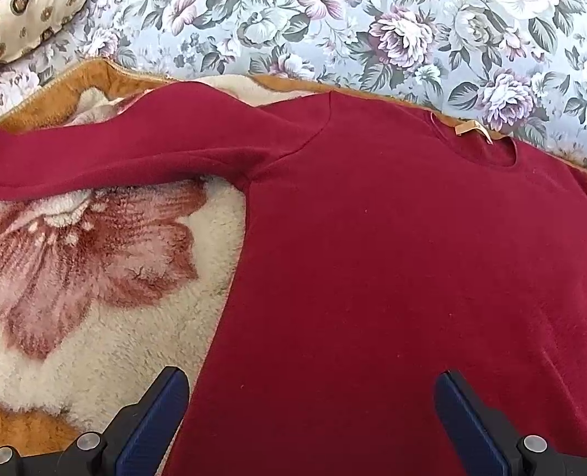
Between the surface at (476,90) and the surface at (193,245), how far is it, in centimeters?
38
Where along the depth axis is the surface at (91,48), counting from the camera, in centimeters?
42
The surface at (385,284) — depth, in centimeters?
17
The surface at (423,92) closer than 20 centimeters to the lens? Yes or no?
No
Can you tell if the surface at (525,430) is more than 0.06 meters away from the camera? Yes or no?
Yes
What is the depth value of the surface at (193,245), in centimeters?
19
